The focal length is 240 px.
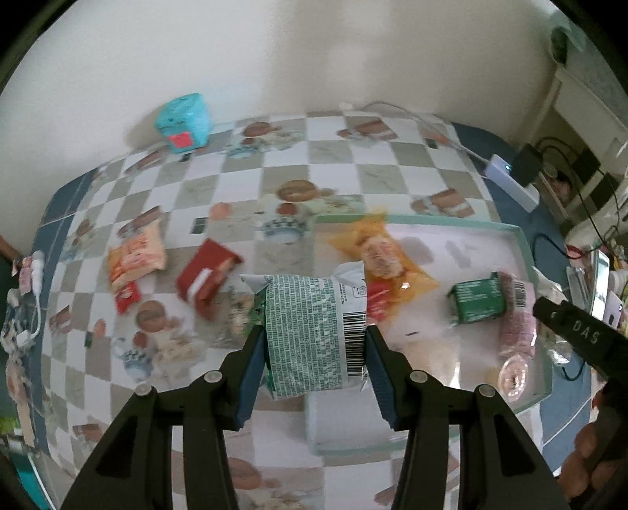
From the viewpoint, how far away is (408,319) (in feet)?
0.75

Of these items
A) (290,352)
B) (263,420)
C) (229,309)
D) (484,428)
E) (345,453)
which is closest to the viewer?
(484,428)

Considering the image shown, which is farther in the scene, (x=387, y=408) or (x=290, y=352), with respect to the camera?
(x=290, y=352)

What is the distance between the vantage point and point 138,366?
214mm

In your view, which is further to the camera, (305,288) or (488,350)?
(488,350)

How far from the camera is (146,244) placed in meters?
0.24

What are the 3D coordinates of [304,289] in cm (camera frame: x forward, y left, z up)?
(11.6, 0.4, -1.0)

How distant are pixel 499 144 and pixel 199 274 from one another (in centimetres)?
62.8

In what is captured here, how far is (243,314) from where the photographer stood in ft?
0.72

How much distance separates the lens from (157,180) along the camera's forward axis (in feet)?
1.10

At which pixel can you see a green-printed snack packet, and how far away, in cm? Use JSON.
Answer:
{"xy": [314, 334], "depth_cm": 11.2}

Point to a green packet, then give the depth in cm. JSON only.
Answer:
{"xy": [477, 302], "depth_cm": 20.6}

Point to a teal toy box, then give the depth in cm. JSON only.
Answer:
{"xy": [183, 122], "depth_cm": 29.3}

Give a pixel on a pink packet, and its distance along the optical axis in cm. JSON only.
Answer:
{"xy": [516, 322], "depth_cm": 18.7}

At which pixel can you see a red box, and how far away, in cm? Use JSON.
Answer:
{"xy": [206, 277], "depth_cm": 23.2}

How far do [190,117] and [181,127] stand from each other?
0.02 m

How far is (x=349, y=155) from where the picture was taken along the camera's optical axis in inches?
13.03

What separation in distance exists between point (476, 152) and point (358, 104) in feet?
0.81

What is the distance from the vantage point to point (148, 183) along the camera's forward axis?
33.3 centimetres

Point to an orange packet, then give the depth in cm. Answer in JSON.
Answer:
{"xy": [136, 257], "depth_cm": 23.1}

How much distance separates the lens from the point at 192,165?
341 millimetres

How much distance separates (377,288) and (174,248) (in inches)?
9.88

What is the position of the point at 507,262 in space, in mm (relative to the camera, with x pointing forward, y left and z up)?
(251, -266, 10)
